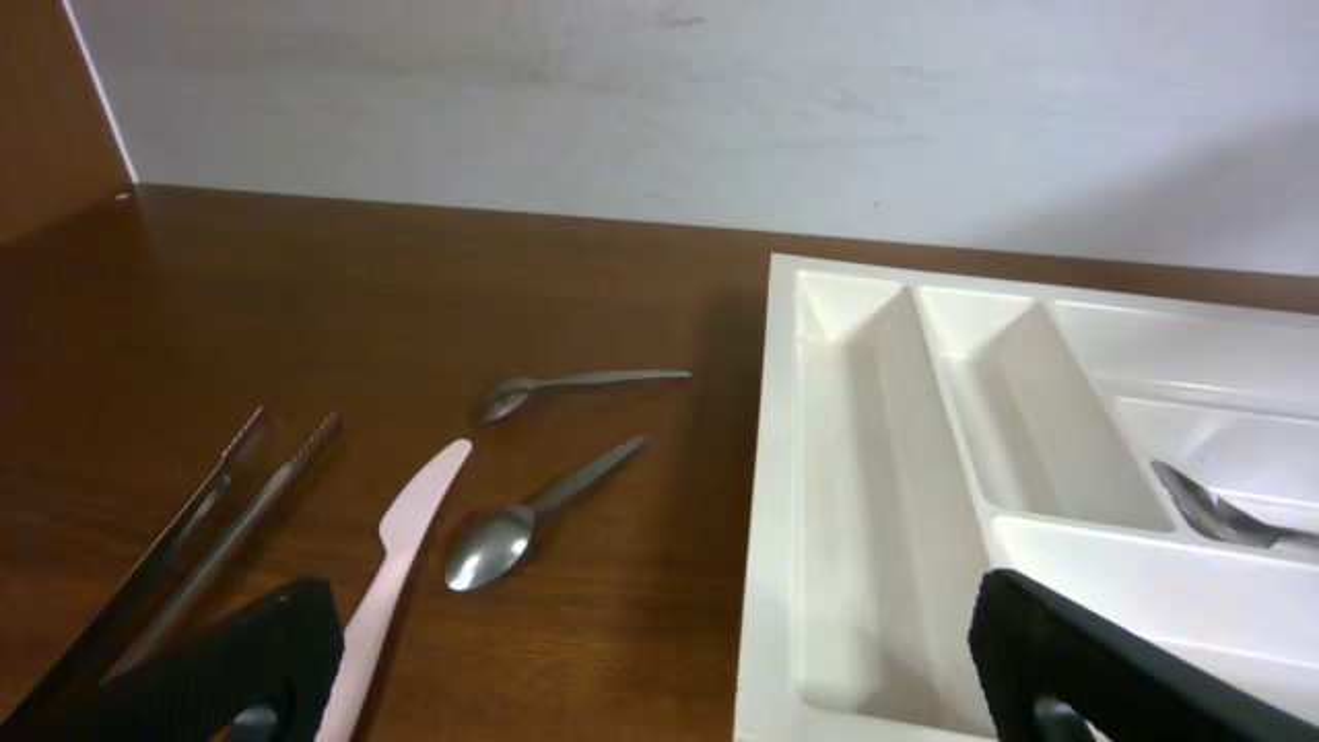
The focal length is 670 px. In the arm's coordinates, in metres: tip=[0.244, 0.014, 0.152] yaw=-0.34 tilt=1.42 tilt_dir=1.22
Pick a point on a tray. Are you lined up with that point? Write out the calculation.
Tray: at (977, 400)
Going straight down, the gripper lands: below the image
Gap right in the image ≈ 0.205 m
Gap up in the image ≈ 0.272 m
Image right, in the arm's axes = (cos(yaw), sin(yaw)) = (cos(-0.34), sin(-0.34)) = (0.943, -0.333)
Image up, in the arm's axes = (-sin(yaw), cos(yaw)) = (0.333, 0.943)
Move = gap right * image right + gap up * image up = 0.205 * (0.943, -0.333) + 0.272 * (0.333, 0.943) = (0.284, 0.188) m
New position = tip + move = (0.244, 0.014) + (0.284, 0.188) = (0.528, 0.202) m
Distance to move = sqrt(0.284^2 + 0.188^2) = 0.341 m
Lined up (within 0.02 m)? 0.341 >= 0.02, so no
